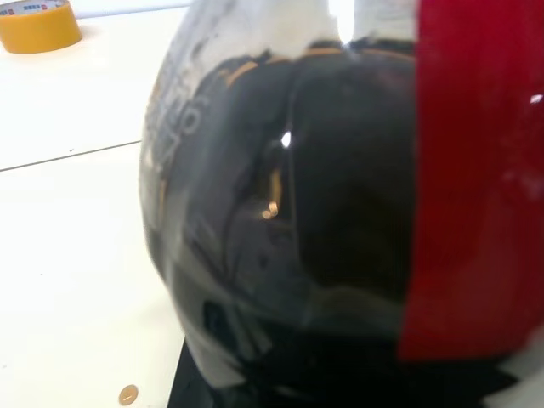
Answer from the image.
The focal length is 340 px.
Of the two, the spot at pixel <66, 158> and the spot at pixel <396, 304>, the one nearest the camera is the spot at pixel <396, 304>.
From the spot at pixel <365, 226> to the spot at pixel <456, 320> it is 3.6 cm.
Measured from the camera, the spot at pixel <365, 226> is 10.5 cm away.
